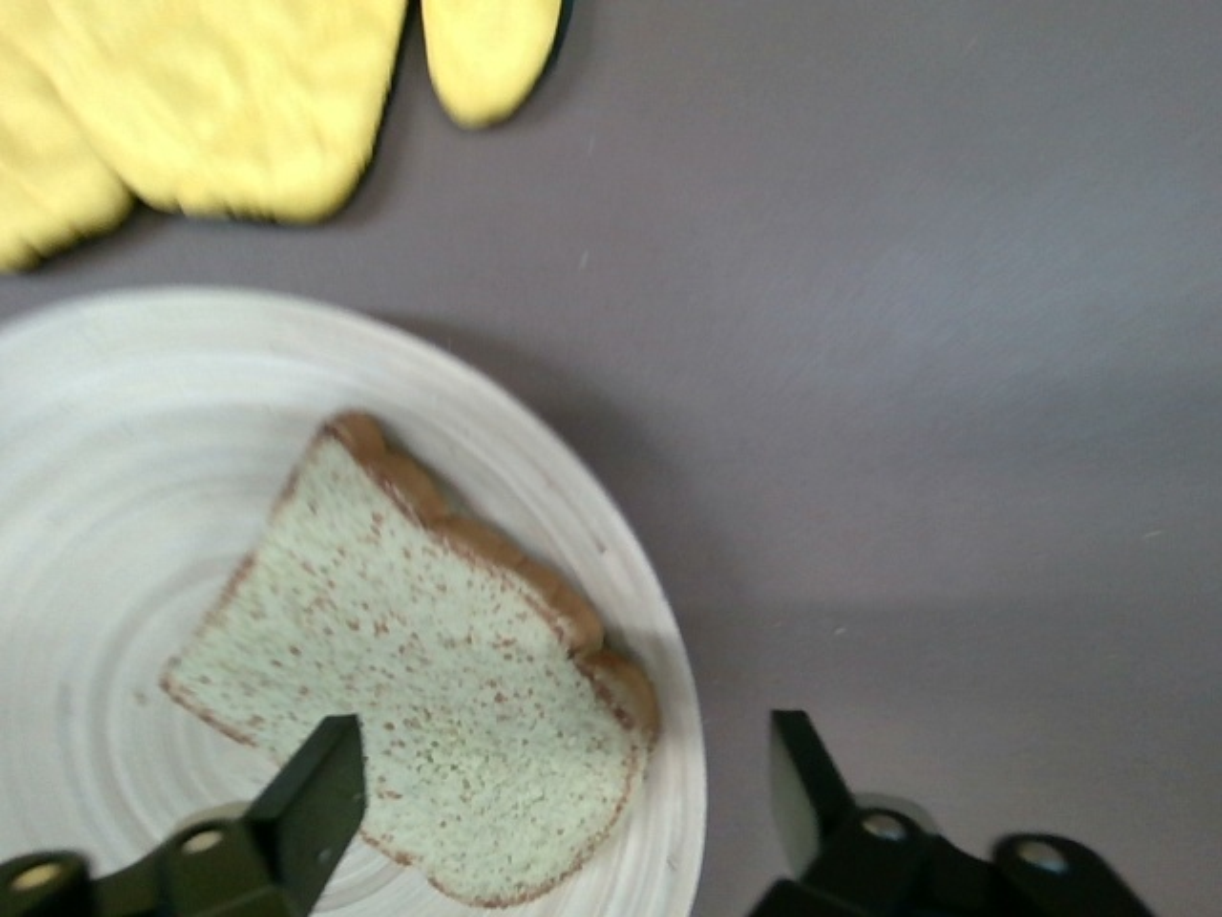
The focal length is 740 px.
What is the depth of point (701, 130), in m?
0.238
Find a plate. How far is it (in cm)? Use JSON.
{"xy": [136, 478], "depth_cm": 24.1}
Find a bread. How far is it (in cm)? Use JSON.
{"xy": [421, 660], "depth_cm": 23.0}
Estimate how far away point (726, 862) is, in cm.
26.4
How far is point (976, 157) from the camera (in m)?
0.234
